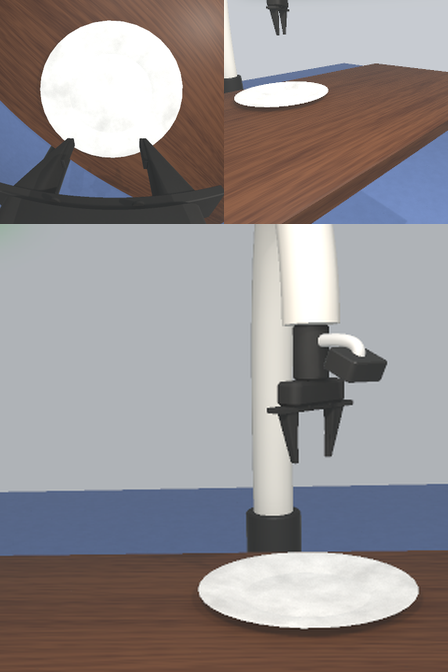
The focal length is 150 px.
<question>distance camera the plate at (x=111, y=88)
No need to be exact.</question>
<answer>270 mm.</answer>
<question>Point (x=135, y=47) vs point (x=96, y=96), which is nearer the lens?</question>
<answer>Point (x=135, y=47).</answer>
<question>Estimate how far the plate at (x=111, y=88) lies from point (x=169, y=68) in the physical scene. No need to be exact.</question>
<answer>106 mm.</answer>
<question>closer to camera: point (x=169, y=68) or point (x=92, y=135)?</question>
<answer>Point (x=169, y=68).</answer>
